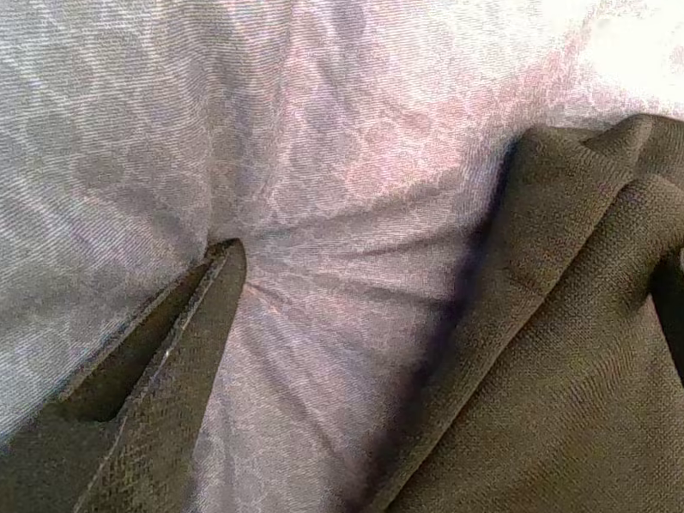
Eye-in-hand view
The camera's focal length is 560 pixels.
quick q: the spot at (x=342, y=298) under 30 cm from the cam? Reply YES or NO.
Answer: YES
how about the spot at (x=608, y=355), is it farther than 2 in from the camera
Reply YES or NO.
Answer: YES
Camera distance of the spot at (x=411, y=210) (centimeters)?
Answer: Estimated at 12.6 cm.
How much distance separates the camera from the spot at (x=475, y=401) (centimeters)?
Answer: That's 10.2 cm.
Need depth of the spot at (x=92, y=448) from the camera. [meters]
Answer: 0.065 m from the camera.
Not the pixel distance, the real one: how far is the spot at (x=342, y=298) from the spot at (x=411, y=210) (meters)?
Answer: I'd say 0.025 m.
